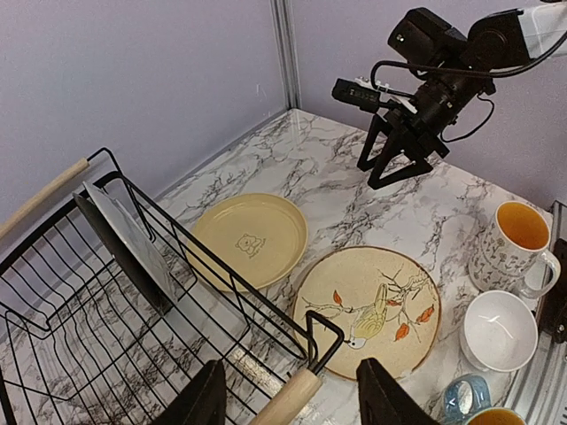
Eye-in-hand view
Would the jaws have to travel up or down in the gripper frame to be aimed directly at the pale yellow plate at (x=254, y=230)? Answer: down
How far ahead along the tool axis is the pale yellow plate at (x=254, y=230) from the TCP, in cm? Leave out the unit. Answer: 38.8
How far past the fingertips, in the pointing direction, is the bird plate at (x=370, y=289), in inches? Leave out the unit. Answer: 10.2
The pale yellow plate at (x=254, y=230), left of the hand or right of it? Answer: left
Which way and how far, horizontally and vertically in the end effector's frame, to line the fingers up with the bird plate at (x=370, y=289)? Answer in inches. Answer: right: 4.4; down: 6.5
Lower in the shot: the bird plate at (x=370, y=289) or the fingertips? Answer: the fingertips
